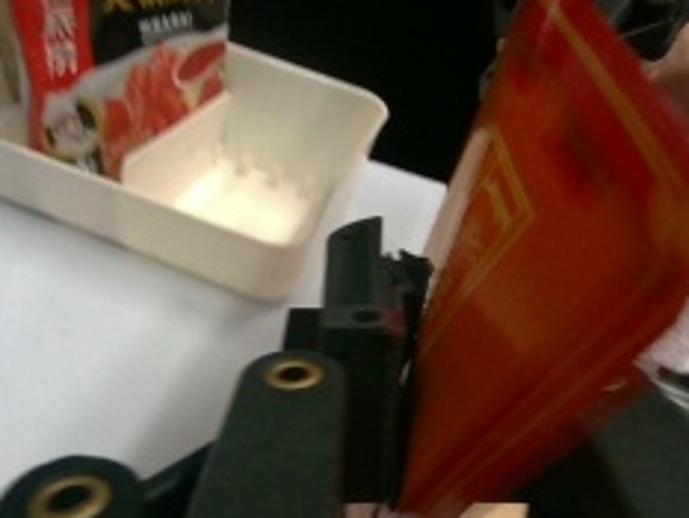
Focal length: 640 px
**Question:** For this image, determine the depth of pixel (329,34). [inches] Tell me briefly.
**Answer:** Roughly 31.2 inches.

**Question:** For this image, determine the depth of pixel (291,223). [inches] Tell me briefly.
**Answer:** Roughly 17.6 inches.

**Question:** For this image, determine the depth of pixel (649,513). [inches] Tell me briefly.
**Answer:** Roughly 2.1 inches.

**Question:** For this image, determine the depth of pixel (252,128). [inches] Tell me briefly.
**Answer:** Roughly 18.2 inches.

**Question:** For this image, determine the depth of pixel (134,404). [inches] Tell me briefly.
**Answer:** Roughly 12.2 inches.

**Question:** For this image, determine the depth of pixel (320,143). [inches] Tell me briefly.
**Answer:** Roughly 17.7 inches.

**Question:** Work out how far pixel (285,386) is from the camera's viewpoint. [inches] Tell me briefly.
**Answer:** Its depth is about 2.8 inches.

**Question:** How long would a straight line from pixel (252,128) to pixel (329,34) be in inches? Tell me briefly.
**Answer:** About 15.1 inches.

